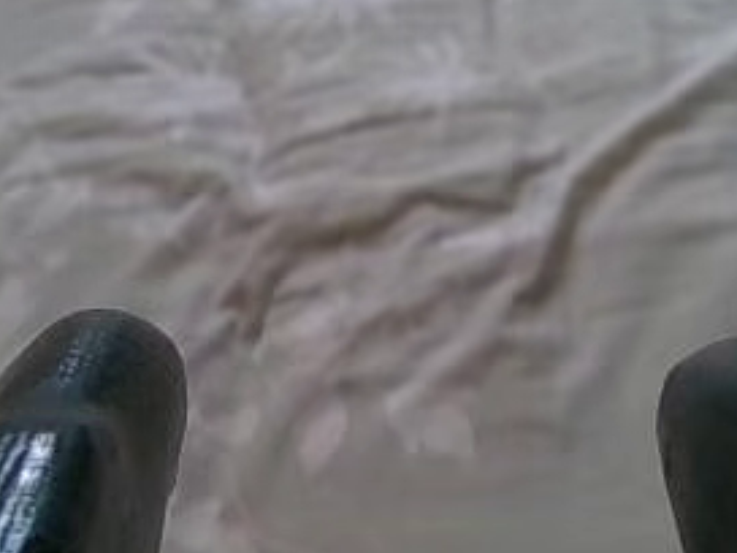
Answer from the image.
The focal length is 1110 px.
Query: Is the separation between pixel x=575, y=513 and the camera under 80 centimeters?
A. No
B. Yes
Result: B.
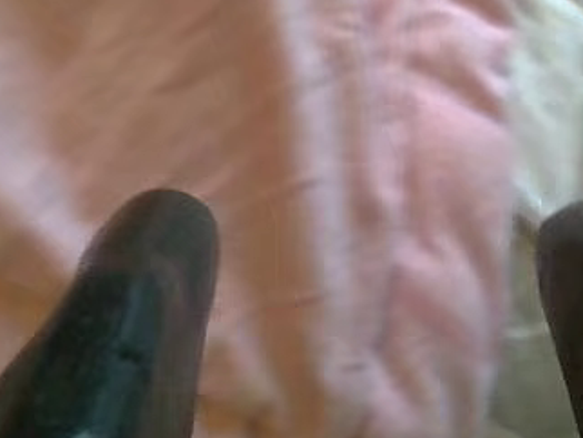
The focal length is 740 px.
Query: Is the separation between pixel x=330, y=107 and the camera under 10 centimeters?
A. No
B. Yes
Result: A.
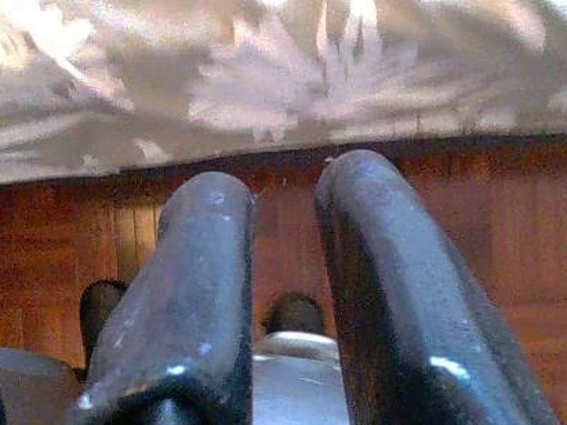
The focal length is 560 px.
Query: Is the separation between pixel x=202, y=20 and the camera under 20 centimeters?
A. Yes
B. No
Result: B.
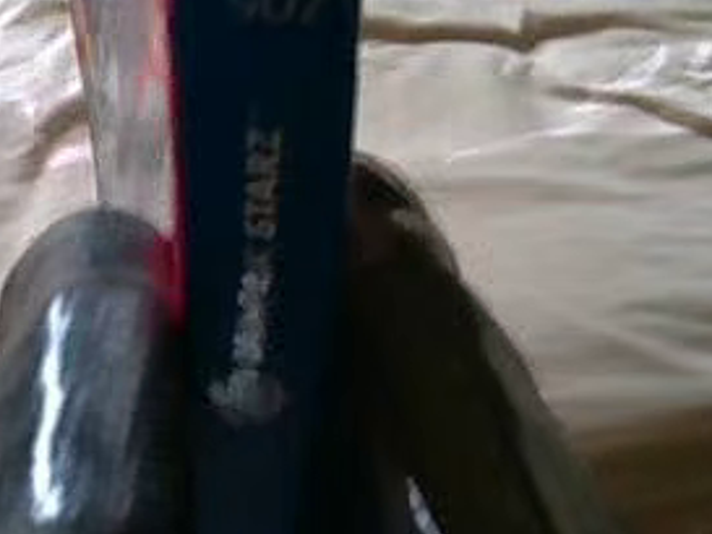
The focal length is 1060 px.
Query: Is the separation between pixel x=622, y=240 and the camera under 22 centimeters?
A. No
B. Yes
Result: A.
